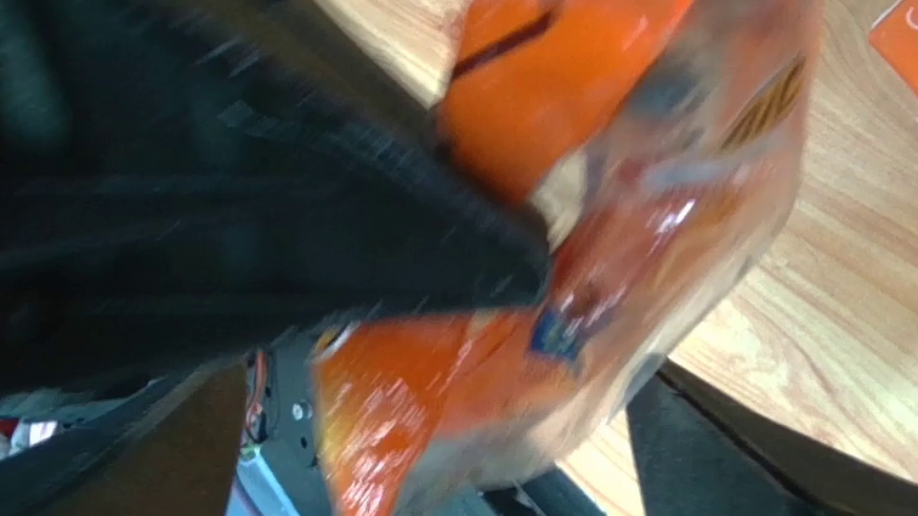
For alignment with the small orange bag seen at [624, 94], the direction of travel is right.
The distance between the lens and the small orange bag is 8.9cm.
